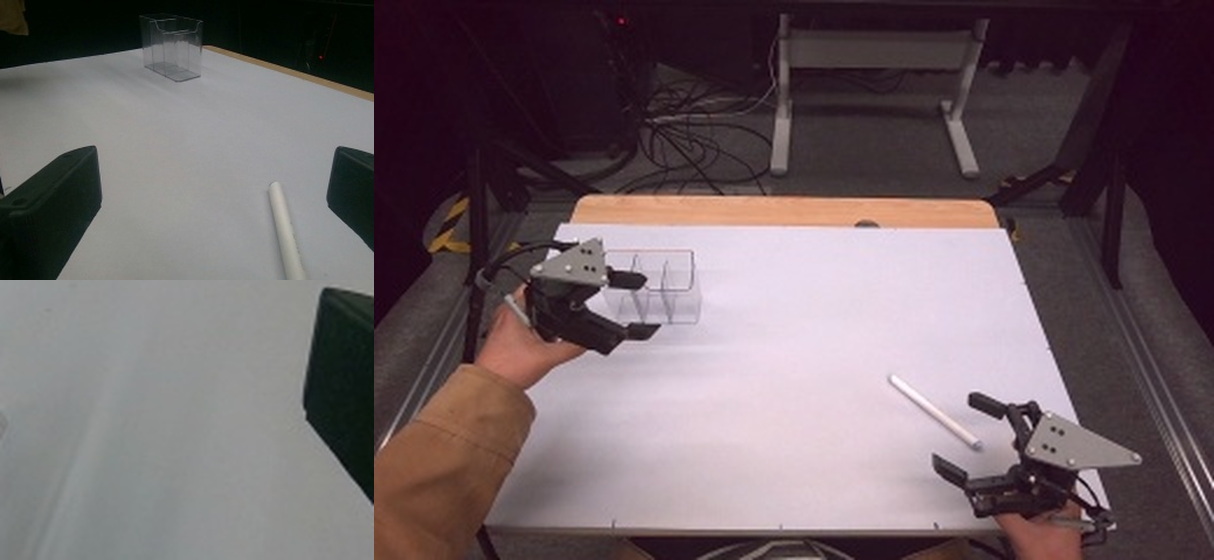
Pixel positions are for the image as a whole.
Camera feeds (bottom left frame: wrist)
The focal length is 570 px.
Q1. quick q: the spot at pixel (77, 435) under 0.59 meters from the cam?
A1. Yes

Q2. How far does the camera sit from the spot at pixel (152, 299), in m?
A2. Depth: 0.290 meters.

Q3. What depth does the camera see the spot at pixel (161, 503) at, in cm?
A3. I'd estimate 25.2 centimeters.

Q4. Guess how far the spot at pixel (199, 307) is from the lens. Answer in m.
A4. Roughly 0.289 meters from the viewpoint.

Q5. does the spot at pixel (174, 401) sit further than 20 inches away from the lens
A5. No

